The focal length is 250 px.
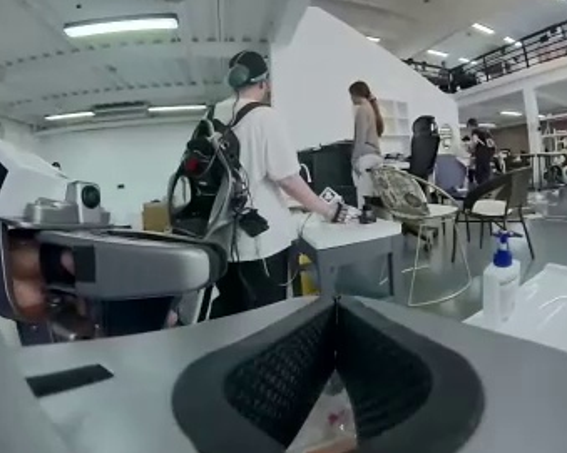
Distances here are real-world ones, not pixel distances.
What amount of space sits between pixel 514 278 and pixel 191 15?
3455 mm

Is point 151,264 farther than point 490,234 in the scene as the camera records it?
No

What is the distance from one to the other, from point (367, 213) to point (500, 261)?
3.065 feet

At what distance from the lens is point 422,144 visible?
1766 mm

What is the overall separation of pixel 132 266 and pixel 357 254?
963mm

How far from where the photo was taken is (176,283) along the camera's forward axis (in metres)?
0.14

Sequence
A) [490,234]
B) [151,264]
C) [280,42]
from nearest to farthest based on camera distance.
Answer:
[151,264] < [490,234] < [280,42]

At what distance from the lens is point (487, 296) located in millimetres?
331

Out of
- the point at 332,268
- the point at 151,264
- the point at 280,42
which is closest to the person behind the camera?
the point at 151,264

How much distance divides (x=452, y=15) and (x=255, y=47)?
6513 mm

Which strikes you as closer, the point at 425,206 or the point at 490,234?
the point at 425,206

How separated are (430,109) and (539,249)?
3.71 meters

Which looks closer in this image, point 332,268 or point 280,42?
point 332,268

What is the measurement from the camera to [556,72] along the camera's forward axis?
105.98 inches

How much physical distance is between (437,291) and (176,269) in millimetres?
1533

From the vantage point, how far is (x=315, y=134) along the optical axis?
3.25m

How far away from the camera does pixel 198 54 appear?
297.0 centimetres

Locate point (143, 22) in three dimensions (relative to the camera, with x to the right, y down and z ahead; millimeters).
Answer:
(-1440, -1814, 1842)

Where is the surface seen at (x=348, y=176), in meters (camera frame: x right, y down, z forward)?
(0.701, -0.537, 2.645)

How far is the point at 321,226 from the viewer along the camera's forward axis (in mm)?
1300

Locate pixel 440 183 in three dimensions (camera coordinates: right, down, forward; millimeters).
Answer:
(1535, -387, 2156)

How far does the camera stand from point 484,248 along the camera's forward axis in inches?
66.37

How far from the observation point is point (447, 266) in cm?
156.4
